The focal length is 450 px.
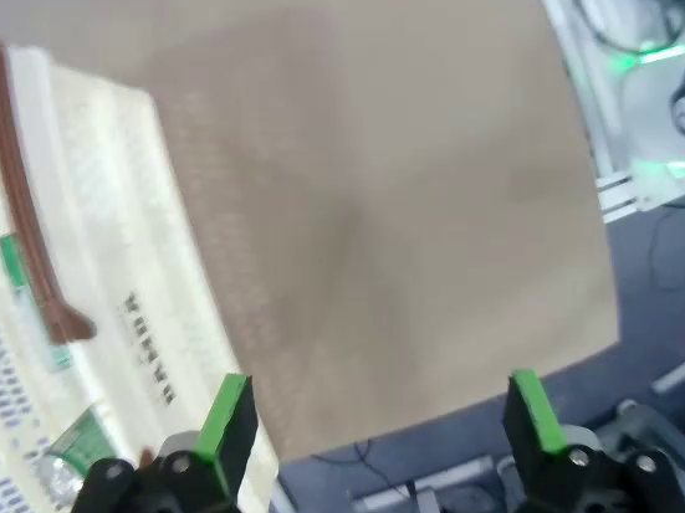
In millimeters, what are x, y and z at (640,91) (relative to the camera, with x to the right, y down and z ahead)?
(367, -203, 444)

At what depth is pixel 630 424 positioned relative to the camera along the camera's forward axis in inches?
49.97

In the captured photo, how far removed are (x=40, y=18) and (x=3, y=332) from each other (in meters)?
0.32

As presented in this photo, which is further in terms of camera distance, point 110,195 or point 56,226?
point 110,195

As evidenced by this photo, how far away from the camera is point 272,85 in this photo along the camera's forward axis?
0.35 metres

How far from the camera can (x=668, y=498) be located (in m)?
0.07

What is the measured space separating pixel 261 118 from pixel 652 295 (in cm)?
152.5

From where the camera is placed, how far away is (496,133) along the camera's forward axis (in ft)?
1.17

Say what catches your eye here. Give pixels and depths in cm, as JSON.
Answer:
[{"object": "Shopping basket", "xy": [113, 234], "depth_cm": 24.8}]

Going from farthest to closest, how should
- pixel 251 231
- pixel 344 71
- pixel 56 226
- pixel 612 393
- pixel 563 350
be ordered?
pixel 612 393
pixel 563 350
pixel 251 231
pixel 344 71
pixel 56 226

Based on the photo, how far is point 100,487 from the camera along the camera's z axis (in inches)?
3.11

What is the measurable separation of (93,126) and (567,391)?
158.2 cm

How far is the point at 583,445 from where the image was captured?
3.58 inches

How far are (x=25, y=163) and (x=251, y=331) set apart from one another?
0.833 ft

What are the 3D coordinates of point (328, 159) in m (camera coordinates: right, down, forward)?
(-0.011, -0.078, 0.360)

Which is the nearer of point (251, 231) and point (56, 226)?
point (56, 226)

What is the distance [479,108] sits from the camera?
1.156ft

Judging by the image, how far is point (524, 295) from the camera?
1.260 feet
